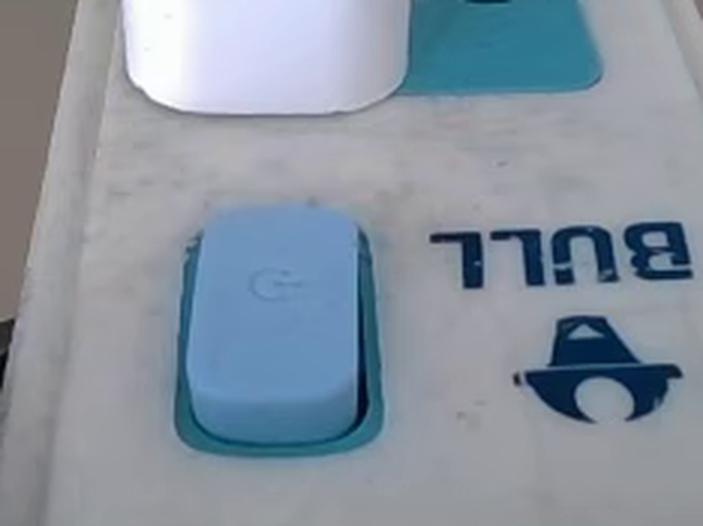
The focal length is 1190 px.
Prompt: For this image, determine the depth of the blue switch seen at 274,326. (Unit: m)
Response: Close to 0.073 meters.

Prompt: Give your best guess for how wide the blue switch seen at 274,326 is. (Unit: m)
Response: My estimate is 0.012 meters.

